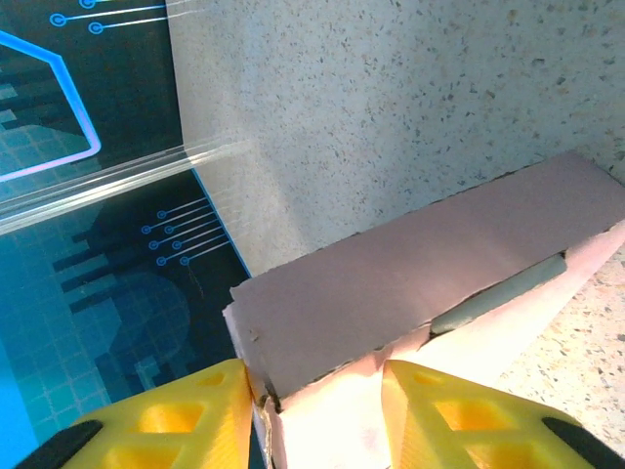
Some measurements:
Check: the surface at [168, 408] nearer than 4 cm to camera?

no

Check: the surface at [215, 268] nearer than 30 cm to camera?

no

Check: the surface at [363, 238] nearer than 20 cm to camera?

yes

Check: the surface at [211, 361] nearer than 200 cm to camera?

yes

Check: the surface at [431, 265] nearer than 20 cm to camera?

yes

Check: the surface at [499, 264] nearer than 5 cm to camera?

no

